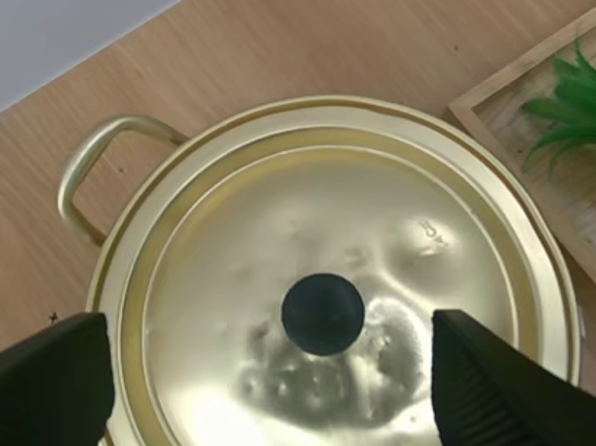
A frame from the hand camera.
Who's farther from the camera here, the surface at (588,188) or the surface at (247,268)?
[A] the surface at (588,188)
[B] the surface at (247,268)

[A]

Determine the additional camera distance of the surface at (102,39) over the knob at pixel (323,315).
[A] 14.3 cm
[B] 6.9 cm

[A]

Could you estimate how far the surface at (502,96) is from the camera?
[A] 14.2 cm
[B] 7.3 cm
[C] 27.4 cm
[D] 3.8 cm

[C]

depth from camera for the surface at (361,5)
[A] 30.9 cm
[B] 48.2 cm

[A]

Find the distance between the surface at (198,372) and the camera.
[A] 12.1 cm
[B] 20.1 cm

[B]

please estimate depth for the surface at (162,436)
[A] 20.0 cm
[B] 11.2 cm

[A]

